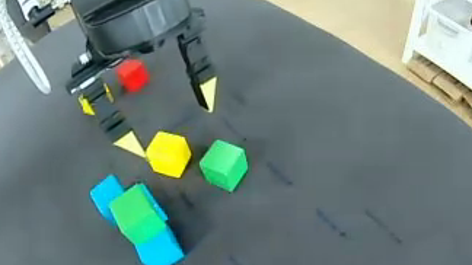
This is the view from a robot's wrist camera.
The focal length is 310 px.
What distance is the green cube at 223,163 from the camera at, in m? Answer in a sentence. From the lens, the green cube at 223,163 is about 0.263 m away.
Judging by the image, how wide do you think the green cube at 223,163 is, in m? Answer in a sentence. Edge to edge, the green cube at 223,163 spans 0.038 m.
